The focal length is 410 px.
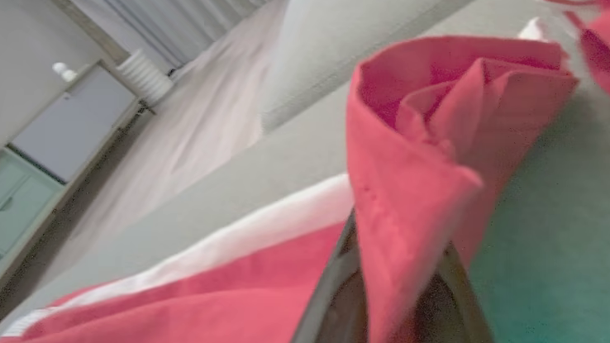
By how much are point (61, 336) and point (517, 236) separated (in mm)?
193

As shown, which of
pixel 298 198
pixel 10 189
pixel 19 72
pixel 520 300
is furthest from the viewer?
pixel 19 72

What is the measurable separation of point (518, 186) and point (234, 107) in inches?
74.88

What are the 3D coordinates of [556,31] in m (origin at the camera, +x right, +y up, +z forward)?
(0.125, 0.071, 0.183)

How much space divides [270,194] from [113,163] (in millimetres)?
2873

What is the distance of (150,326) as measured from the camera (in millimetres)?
180

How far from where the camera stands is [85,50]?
3.302m

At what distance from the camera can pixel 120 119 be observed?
9.254 ft

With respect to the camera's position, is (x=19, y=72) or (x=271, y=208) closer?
(x=271, y=208)

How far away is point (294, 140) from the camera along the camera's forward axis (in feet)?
1.036

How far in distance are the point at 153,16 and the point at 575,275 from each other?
4.139 meters

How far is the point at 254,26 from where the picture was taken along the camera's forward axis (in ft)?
10.364

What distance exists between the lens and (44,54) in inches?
119.33

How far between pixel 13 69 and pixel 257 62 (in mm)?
1586

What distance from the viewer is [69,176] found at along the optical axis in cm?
238.7

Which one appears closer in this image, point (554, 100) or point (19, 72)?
point (554, 100)

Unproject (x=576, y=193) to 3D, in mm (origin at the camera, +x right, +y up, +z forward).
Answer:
(92, -8, 124)

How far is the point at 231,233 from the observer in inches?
7.57

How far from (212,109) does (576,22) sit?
7.071 ft

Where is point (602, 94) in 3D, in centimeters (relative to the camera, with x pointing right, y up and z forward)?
(11.7, 3.0, 14.0)

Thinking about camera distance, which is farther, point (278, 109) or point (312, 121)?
point (278, 109)

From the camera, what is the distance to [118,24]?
12.272 feet

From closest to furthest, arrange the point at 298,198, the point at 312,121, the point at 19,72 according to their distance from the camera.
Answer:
1. the point at 298,198
2. the point at 312,121
3. the point at 19,72
